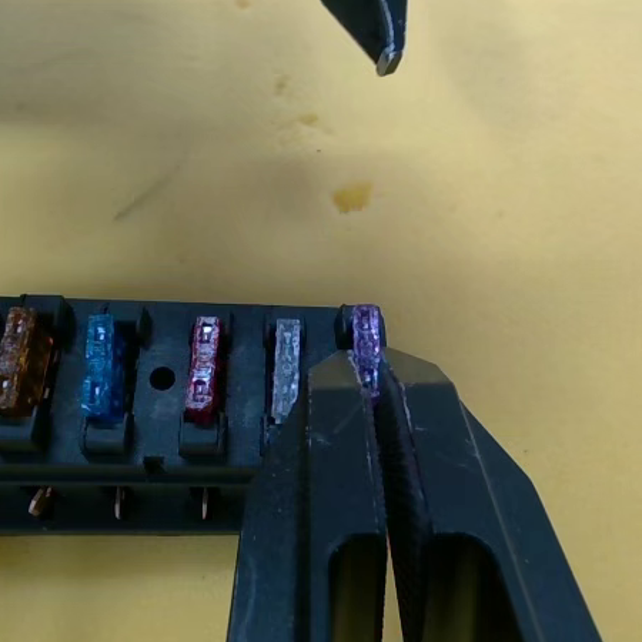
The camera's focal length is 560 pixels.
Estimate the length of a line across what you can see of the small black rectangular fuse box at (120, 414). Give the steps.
Actual size ≈ 4.6 cm
Opposite edges: (116, 533), (125, 301)
Size in pixels = √((125 - 116)² + (533 - 301)²) = 232 px
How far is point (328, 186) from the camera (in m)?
0.166
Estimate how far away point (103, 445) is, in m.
0.095
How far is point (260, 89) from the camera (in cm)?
18.5
